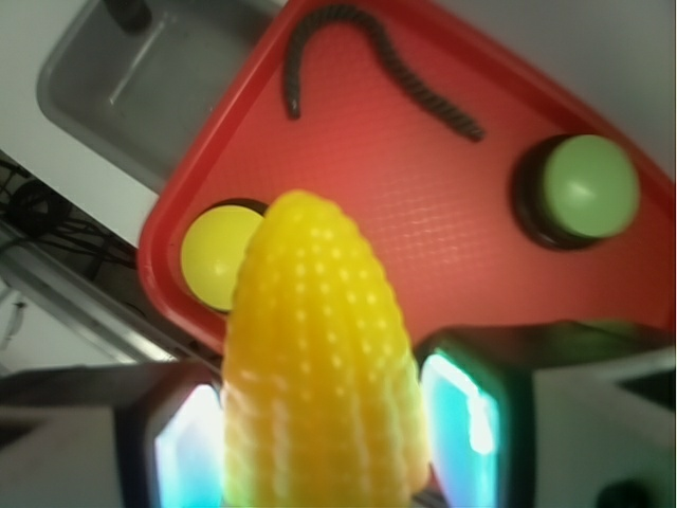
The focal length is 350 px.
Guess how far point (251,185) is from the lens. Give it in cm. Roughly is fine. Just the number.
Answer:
26
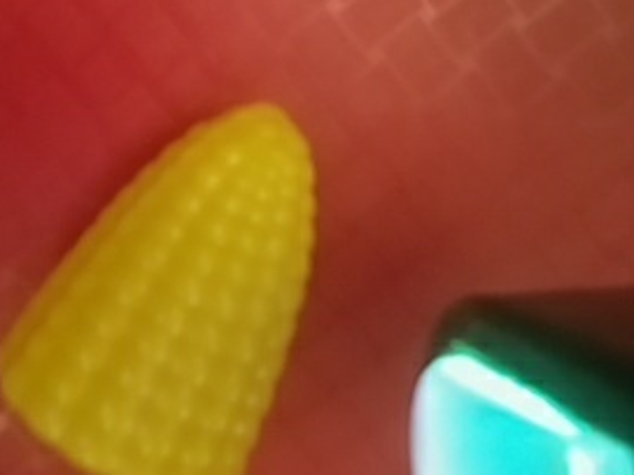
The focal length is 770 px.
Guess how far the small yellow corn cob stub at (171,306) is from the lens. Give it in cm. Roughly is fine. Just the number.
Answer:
8
